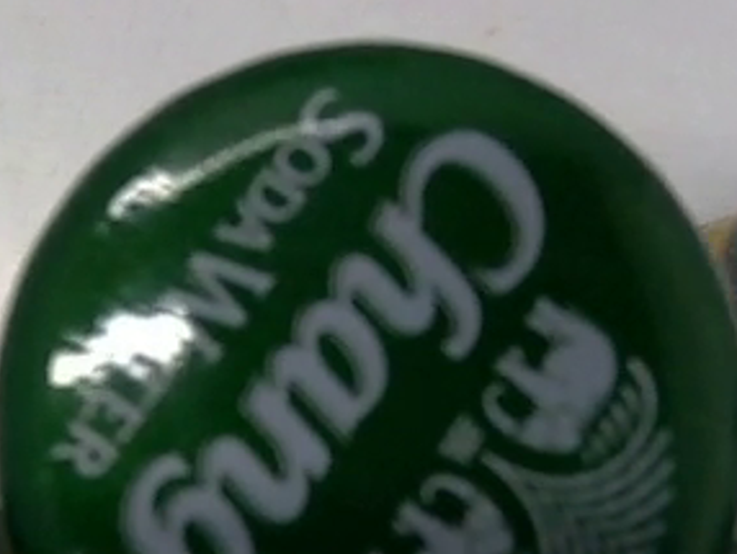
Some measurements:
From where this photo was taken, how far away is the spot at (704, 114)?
Roughly 15.2 inches from the viewpoint.
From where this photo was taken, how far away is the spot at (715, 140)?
Roughly 15.2 inches from the viewpoint.
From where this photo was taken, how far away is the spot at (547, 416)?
Roughly 3.4 inches from the viewpoint.
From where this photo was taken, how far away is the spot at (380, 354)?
Roughly 3.3 inches from the viewpoint.
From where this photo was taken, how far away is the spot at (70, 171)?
Roughly 13.8 inches from the viewpoint.
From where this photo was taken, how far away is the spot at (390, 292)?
Roughly 3.4 inches from the viewpoint.
